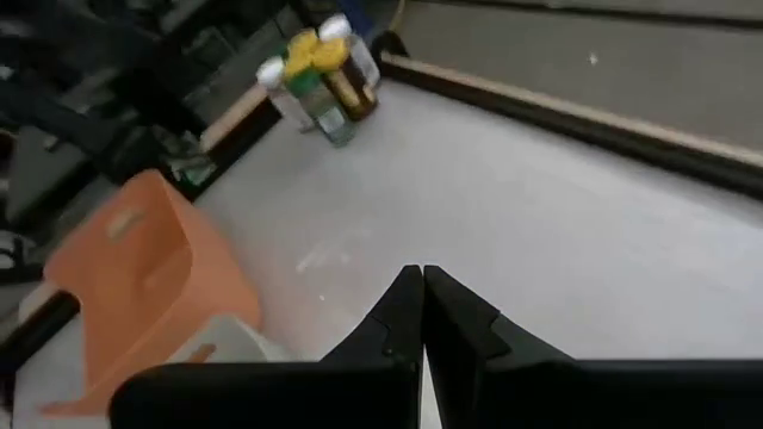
Need to know how long the yellow-lidded spice jar at (351, 88) is before moving on. 4.4 in.
Compute the norm of the vector from the white-lidded jar at (287, 105) to the white lid at (335, 29). 5.1 in.
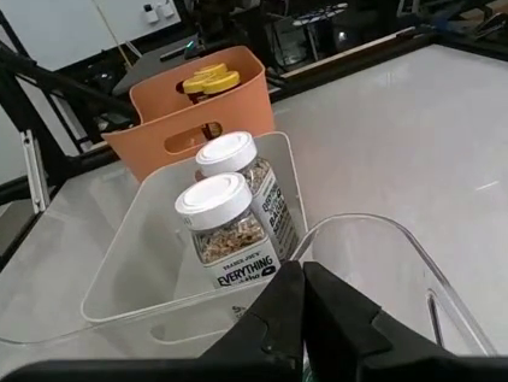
Compute the norm of the vector from the white lid at (214, 201) to the yellow lid at (214, 84). 13.0 in.
